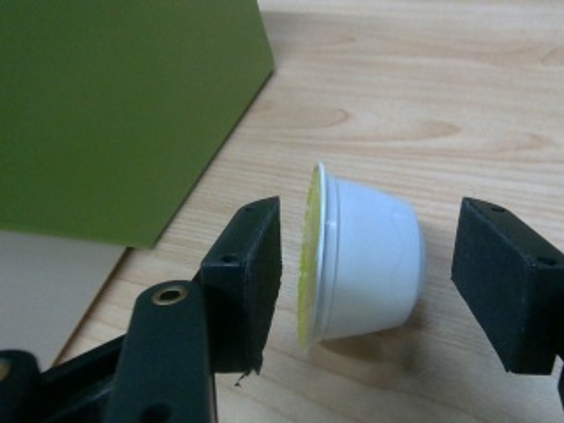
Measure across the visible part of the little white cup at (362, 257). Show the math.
True span: about 3.9 cm
Opposite edges: (357, 334), (367, 188)
Span in the image = sqrt((367 - 357)^2 + (334 - 188)^2) = 146 px
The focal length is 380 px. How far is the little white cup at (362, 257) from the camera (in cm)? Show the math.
Distance from the camera = focal length * true span / span in the image = 380 * 3.9 / 146 = 10.2 cm
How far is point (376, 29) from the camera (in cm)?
22.2
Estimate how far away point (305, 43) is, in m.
0.224
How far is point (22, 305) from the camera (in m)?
0.113
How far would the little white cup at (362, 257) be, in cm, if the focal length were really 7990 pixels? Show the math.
Distance from the camera = focal length * true span / span in the image = 7990 * 3.9 / 146 = 213.4 cm
